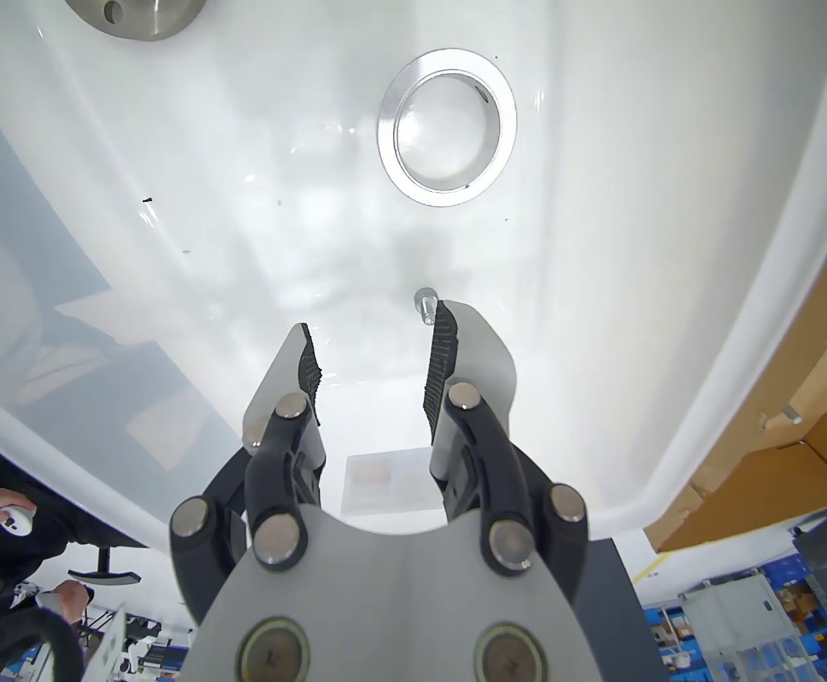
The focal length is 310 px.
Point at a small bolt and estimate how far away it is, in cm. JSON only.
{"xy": [423, 303], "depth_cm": 16.4}
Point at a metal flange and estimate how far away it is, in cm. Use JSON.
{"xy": [135, 12], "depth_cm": 8.6}
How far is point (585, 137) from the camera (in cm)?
11.9
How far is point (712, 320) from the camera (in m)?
0.173
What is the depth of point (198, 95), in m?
0.109
